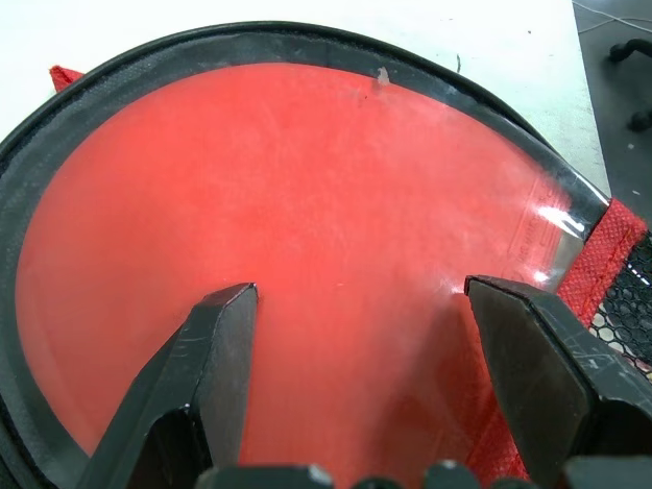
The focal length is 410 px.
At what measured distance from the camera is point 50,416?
8.6 cm

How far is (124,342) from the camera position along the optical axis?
3.83 inches

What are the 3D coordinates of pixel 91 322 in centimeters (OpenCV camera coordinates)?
(-5.6, 1.9, 9.8)

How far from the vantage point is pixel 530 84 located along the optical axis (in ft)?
0.630

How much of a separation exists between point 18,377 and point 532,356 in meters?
0.105

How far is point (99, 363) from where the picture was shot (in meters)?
0.094

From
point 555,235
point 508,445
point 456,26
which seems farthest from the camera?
point 456,26

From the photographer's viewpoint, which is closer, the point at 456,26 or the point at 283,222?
the point at 283,222

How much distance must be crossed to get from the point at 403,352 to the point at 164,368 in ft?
0.203

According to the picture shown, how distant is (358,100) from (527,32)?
0.126 meters

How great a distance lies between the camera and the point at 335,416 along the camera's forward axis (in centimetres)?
9.8

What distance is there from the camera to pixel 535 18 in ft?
0.708

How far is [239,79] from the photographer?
140mm

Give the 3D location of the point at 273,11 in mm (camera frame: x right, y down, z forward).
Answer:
(-24, -108, 192)

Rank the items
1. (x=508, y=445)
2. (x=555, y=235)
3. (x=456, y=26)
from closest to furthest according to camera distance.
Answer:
(x=508, y=445) → (x=555, y=235) → (x=456, y=26)

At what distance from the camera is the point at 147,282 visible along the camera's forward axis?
10.5 centimetres

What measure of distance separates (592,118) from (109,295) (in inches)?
8.15

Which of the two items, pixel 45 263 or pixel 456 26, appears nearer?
pixel 45 263

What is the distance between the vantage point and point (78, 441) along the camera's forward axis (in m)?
0.084

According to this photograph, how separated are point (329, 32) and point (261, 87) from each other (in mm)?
35

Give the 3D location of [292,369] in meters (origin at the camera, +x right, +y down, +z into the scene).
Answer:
(-0.008, 0.031, 0.102)

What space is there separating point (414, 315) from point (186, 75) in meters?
0.106

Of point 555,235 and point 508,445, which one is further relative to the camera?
point 555,235
